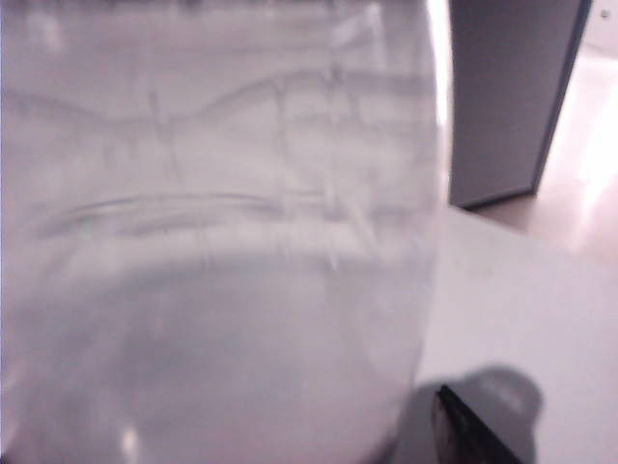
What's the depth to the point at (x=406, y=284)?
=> 302 millimeters
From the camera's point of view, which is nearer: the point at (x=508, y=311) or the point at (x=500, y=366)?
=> the point at (x=500, y=366)
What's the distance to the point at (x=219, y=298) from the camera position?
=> 272 millimeters
